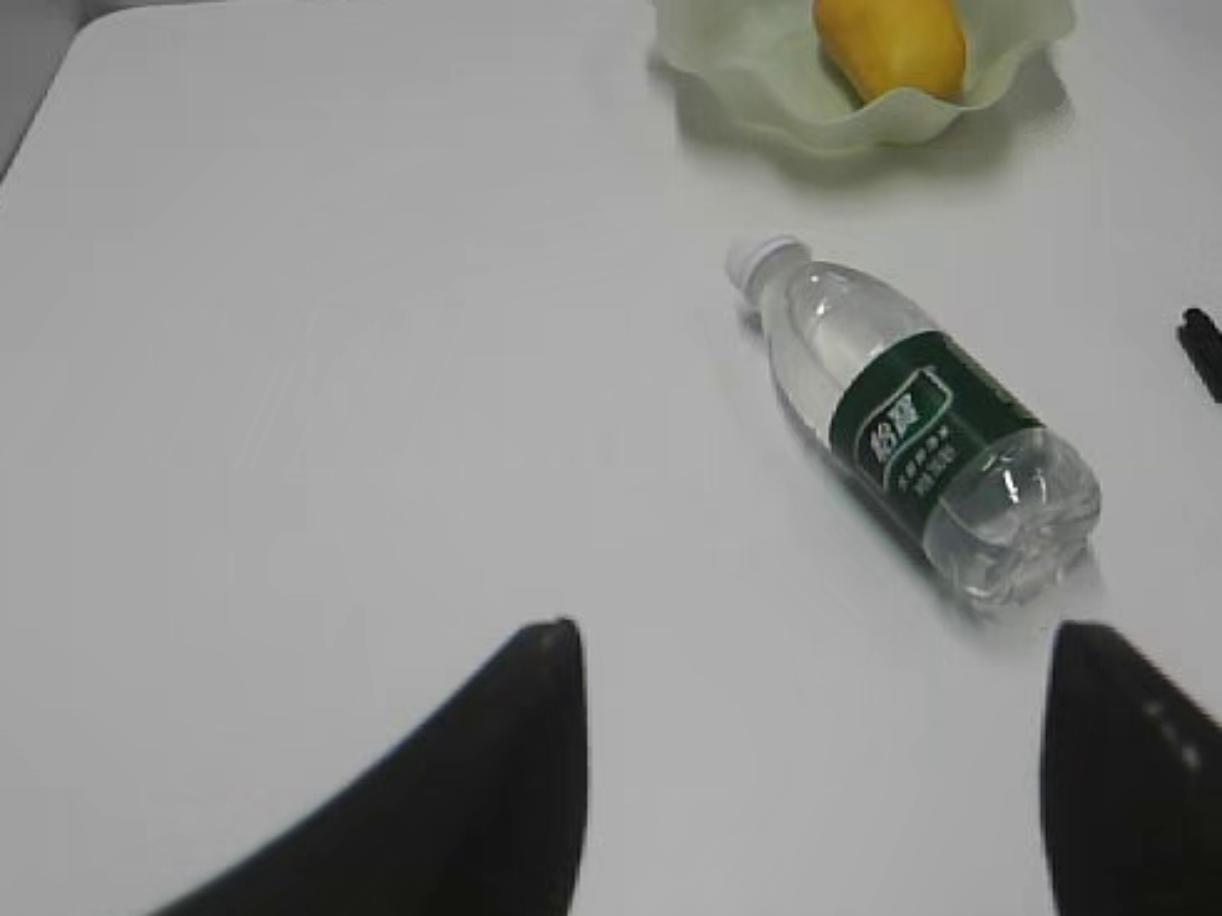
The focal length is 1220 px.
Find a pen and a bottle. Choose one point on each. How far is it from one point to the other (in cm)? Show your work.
Pen: pixel (1200, 339), depth ≈ 48.3 cm
Bottle: pixel (964, 466), depth ≈ 38.5 cm
Gap in the image plane ≈ 11.6 cm
Depth gap = 48.3 - 38.5 = 9.8 cm
Straight-line distance = sqrt(gap in the image plane^2 + depth gap^2) = sqrt(11.6^2 + 9.8^2) = 15.2 cm
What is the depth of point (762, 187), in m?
0.564
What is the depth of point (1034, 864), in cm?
34.9
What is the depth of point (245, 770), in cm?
37.0
